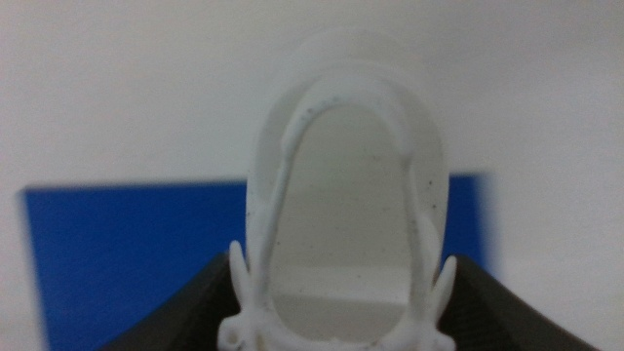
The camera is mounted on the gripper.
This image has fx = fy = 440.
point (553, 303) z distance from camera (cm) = 17.7
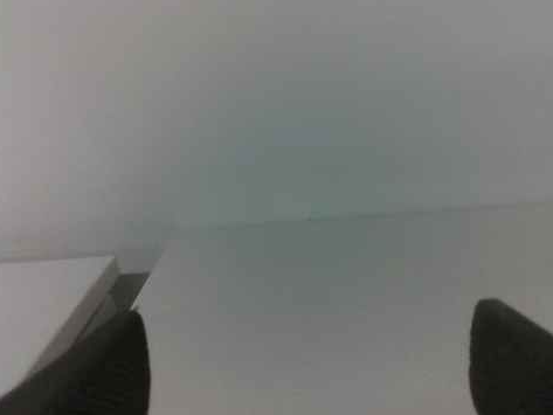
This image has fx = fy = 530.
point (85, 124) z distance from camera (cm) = 63.4
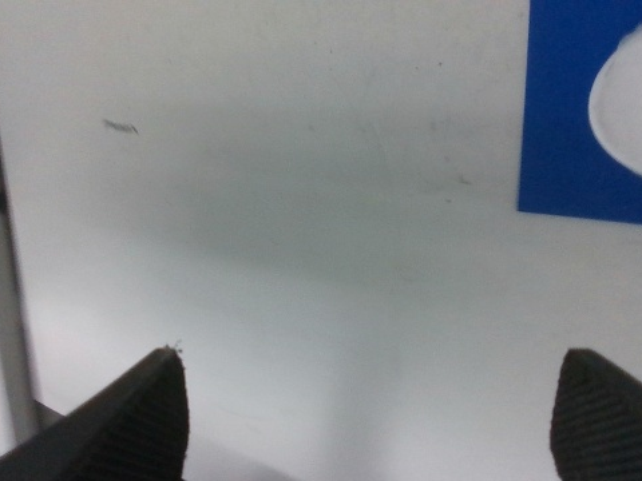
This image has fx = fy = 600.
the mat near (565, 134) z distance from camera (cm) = 24.3
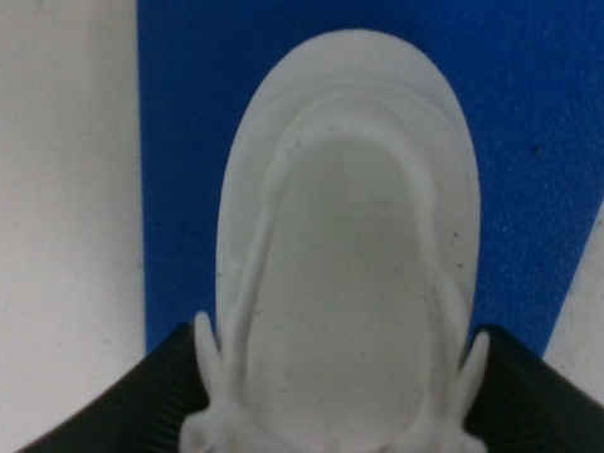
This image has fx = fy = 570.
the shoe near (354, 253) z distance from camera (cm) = 12.9
